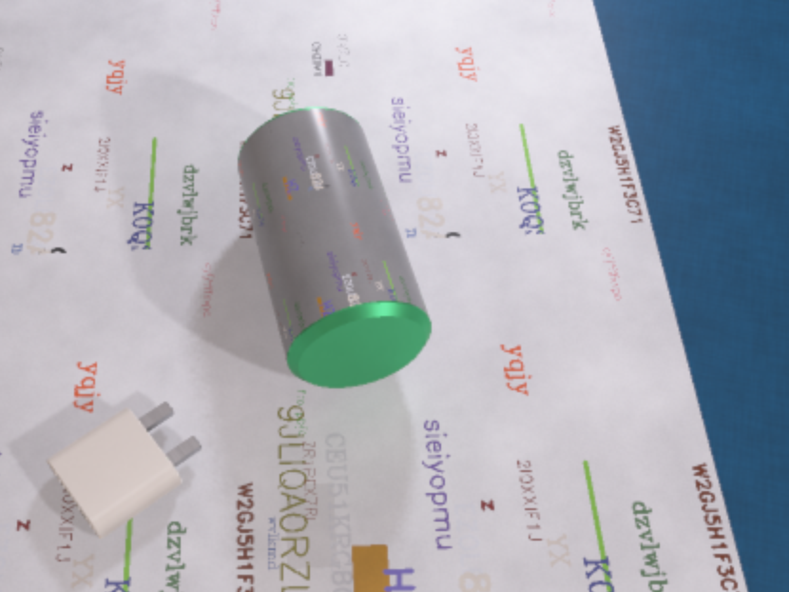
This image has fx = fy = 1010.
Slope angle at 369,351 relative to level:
90°
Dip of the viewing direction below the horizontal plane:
56°
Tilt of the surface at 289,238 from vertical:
51°
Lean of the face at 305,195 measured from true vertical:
74°
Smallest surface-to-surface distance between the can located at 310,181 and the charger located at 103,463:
2.0 inches
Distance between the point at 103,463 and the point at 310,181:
6.1 inches
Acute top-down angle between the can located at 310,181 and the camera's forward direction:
20°
